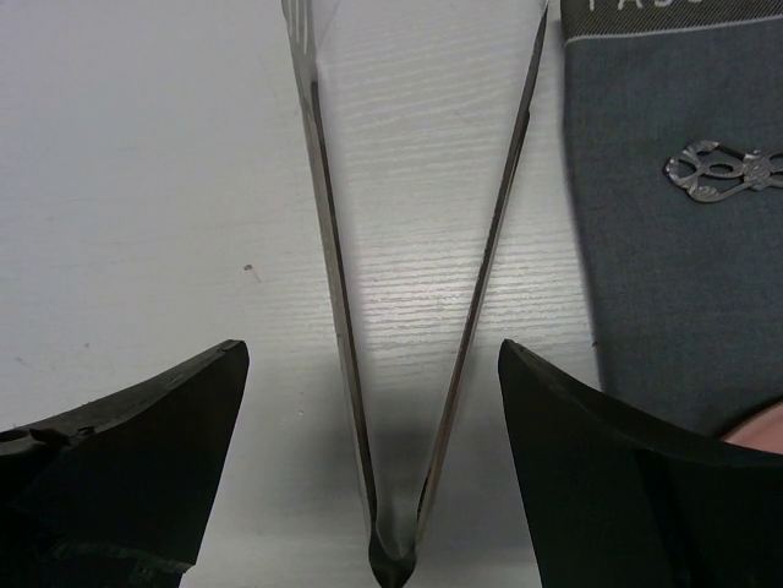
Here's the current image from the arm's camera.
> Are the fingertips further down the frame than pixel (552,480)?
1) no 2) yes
1
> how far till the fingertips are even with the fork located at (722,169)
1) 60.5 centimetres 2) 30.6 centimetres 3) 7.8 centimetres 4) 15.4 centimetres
3
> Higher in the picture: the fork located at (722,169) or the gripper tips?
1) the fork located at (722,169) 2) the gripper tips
1
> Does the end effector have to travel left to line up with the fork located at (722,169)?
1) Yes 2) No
2
